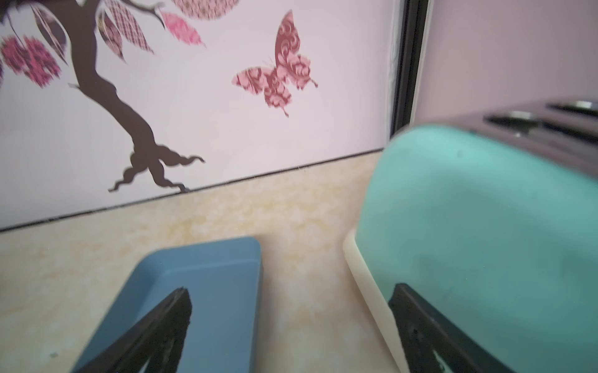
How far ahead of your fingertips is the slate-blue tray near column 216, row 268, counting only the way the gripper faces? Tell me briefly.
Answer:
Estimated 16.2 centimetres.
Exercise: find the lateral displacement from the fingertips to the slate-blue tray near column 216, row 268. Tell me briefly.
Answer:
It comes to 11.5 centimetres left.
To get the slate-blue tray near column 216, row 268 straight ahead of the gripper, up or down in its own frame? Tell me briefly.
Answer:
Go down.
